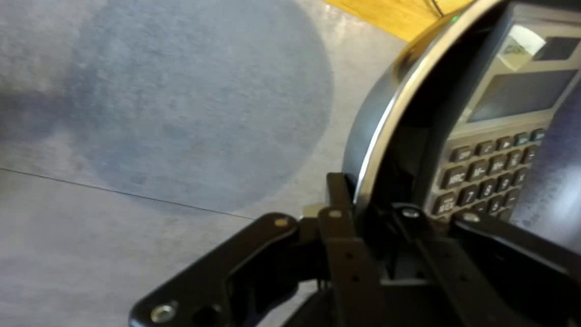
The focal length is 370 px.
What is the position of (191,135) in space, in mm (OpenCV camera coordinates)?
(-91, -26, 340)

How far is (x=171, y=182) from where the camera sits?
0.35 meters

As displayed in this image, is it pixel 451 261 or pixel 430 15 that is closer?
pixel 451 261

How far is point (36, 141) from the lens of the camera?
0.987ft

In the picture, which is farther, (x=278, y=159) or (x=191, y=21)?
(x=278, y=159)

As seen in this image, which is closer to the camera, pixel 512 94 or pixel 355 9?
pixel 512 94

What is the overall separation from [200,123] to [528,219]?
0.26 metres

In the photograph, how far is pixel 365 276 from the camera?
3.56 inches

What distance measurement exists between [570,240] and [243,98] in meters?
0.26

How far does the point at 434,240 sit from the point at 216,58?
263 mm

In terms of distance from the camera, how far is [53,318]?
1.212 ft

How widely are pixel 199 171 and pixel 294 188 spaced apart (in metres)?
0.10

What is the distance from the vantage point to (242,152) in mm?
363

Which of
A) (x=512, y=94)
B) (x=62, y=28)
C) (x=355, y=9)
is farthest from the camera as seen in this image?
(x=355, y=9)

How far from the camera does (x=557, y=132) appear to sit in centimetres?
22.0

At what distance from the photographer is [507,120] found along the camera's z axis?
19.0 centimetres

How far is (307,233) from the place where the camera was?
12.5cm

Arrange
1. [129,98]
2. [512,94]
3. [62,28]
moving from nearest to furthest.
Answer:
1. [512,94]
2. [62,28]
3. [129,98]

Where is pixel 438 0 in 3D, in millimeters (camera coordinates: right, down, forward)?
(141, -155, 358)

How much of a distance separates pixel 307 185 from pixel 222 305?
0.31 metres

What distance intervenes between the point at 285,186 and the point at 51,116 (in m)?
0.22

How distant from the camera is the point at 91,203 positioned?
335 millimetres

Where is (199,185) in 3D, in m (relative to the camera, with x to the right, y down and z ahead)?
(-0.089, 0.022, 0.362)
